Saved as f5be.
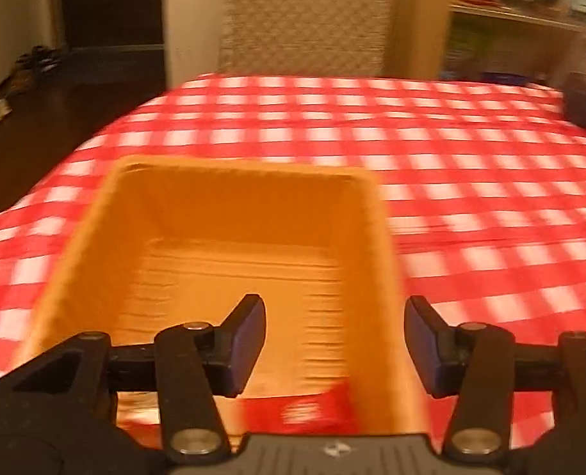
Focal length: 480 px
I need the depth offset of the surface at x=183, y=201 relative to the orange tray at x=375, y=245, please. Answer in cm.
7.0

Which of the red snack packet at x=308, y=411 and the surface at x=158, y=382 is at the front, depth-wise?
surface at x=158, y=382

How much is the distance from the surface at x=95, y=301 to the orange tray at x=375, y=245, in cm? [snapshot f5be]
19.2

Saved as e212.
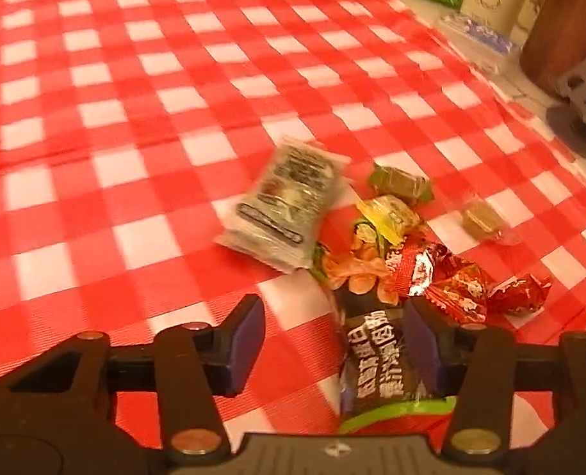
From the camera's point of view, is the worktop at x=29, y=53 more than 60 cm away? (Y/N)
N.

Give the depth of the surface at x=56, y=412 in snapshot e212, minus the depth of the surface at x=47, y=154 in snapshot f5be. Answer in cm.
-182.1

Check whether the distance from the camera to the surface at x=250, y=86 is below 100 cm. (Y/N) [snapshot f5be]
Y.

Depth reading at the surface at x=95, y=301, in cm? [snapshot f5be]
30.1

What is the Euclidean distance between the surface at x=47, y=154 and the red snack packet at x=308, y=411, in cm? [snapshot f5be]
201.7

